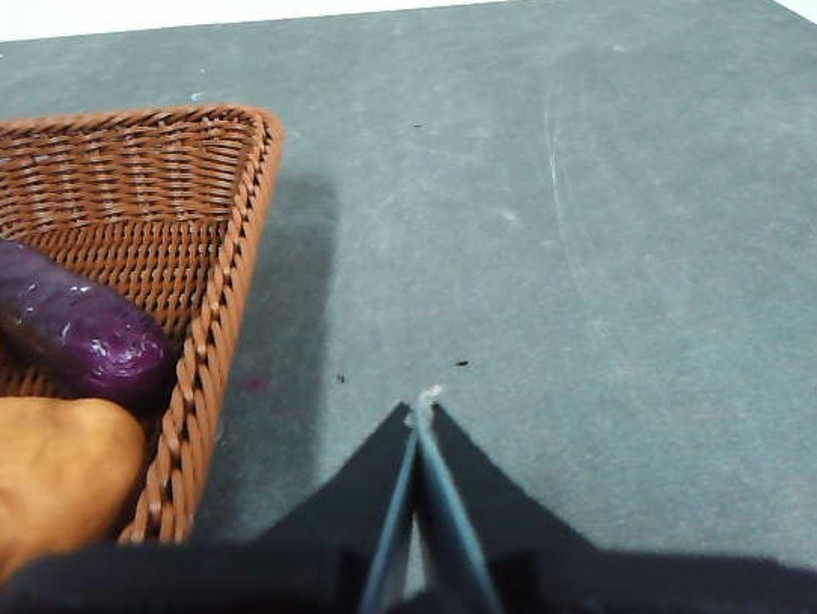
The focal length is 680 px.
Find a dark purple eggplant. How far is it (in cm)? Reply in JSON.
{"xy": [74, 328], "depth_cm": 24.3}
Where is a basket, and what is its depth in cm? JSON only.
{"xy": [148, 202], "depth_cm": 37.0}
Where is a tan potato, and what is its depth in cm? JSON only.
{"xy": [38, 474], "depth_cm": 18.2}
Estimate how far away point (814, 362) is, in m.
0.28
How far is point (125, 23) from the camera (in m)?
0.69
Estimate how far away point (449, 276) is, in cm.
34.4
